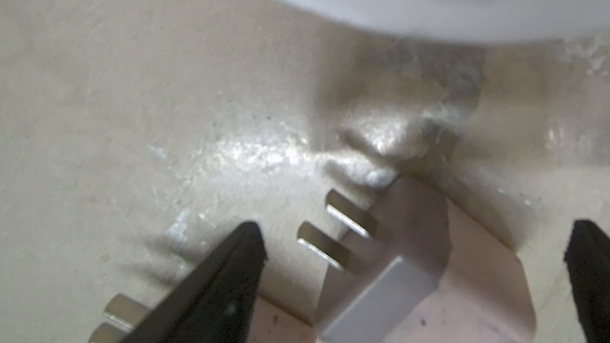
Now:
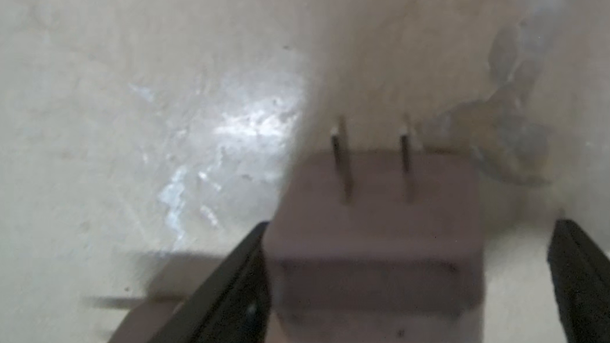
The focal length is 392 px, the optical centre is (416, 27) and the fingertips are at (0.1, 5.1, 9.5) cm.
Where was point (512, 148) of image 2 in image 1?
[443, 192]
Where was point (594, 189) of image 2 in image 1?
[508, 225]
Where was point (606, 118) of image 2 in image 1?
[511, 171]
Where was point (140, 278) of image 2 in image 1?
[146, 300]
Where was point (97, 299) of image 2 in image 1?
[109, 319]
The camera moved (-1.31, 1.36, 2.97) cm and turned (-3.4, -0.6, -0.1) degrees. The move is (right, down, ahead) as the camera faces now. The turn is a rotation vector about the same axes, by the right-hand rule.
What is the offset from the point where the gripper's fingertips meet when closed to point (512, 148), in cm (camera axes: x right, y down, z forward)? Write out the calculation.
Same point in image 1: (443, 192)
Lens distortion: small
Without the rotation = (443, 192) rotated by (3.4, 0.6, 0.1) degrees = (446, 165)
Shift in x = 446 − 512 = -66 px
Pixels from centre = 446 − 416 = 30 px
Depth = (focal length × move right − pixels from centre × move ahead) / shift = (392 × (-1.31) − 30 × 2.97) / (-66) = (-513.52 − 89.1) / (-66) = -602.62 / (-66) = 9.1 cm
Right of the camera ≈ 2.2 cm
Down from the camera ≈ 2.6 cm
Offset = (right, down, depth) − fingertips = (2.2, 2.6, 9.1) − (0.1, 5.1, 9.5) = (2.1, -2.5, -0.4) cm
Is that point where the fingertips would close? no
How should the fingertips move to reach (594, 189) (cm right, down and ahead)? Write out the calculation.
Same point in image 1: (508, 225)
Lens distortion: small
Without the rotation = (508, 225) rotated by (3.4, 0.6, 0.1) degrees = (509, 197)
Shift in x = 509 − 594 = -85 px
Pixels from centre = 509 − 416 = 93 px
Depth = (focal length × move right − pixels from centre × move ahead) / shift = (392 × (-1.31) − 93 × 2.97) / (-85) = (-513.52 − 276.21) / (-85) = -789.73 / (-85) = 9.3 cm
Right of the camera ≈ 4.2 cm
Down from the camera ≈ 3.6 cm
Offset = (right, down, depth) − fingertips = (4.2, 3.6, 9.3) − (0.1, 5.1, 9.5) = (4.1, -1.5, -0.2) cm
Is that point where the fingertips would close? maybe
